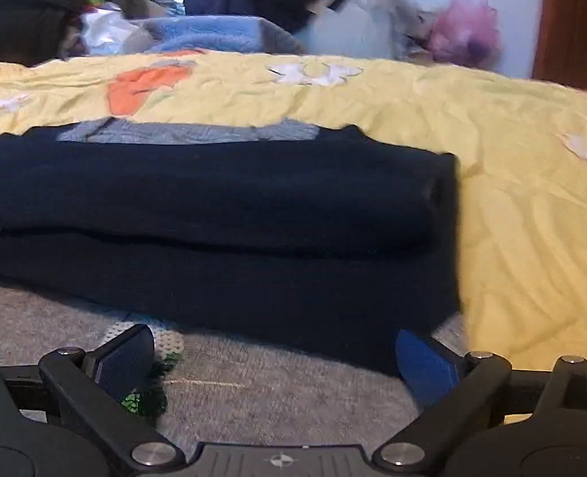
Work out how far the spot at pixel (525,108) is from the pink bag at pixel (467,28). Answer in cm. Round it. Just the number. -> 151
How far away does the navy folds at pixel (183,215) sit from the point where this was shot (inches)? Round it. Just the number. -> 8
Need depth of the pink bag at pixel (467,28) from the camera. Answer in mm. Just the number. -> 1561
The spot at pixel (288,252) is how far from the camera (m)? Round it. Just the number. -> 0.19
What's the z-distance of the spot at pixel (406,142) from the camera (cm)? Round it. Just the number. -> 30
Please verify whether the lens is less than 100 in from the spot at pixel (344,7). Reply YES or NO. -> YES
